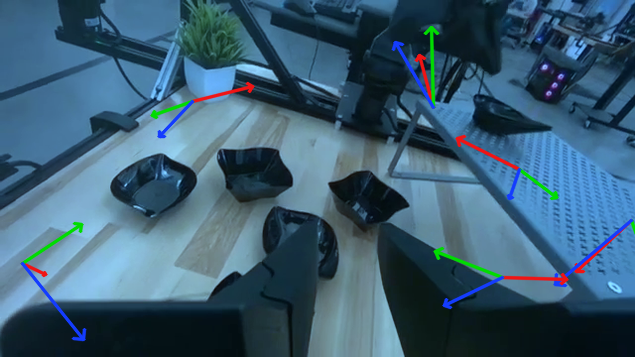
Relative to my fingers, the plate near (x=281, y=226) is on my left.
